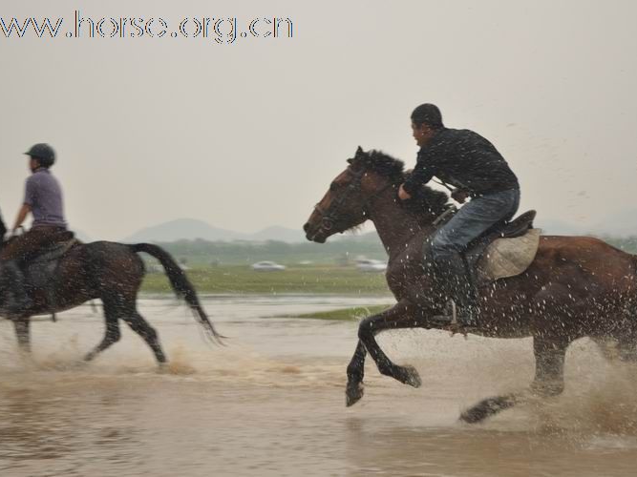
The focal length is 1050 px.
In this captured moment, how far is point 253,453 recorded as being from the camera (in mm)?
7846

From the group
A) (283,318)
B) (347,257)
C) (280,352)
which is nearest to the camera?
(280,352)

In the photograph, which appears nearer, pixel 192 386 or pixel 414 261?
pixel 414 261

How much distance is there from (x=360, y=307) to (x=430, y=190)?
16021mm

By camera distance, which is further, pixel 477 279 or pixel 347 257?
pixel 347 257

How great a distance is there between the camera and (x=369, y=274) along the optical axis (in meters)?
59.2

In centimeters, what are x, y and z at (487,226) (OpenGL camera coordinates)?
(150, 11, -931)

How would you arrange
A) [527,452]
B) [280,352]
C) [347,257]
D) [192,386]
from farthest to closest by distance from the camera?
[347,257] > [280,352] > [192,386] > [527,452]

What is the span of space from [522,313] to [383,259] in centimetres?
7008

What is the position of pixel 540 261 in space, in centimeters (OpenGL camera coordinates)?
(193, -20, -918)

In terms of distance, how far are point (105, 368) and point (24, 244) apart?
185cm

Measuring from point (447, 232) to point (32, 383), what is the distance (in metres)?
5.30

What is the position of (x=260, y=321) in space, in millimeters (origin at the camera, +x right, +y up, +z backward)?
(-1245, -1765, -22521)

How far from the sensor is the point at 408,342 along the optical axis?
60.9ft

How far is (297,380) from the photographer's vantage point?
1219 cm

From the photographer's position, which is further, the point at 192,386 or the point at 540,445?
the point at 192,386

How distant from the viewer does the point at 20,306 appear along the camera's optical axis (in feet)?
43.0

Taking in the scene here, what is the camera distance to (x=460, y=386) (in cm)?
1142

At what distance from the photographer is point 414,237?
9.82 metres

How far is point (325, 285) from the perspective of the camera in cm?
4447

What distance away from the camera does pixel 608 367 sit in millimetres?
9263

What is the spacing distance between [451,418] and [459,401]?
0.90 metres

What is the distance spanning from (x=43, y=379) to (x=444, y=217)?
5303 mm
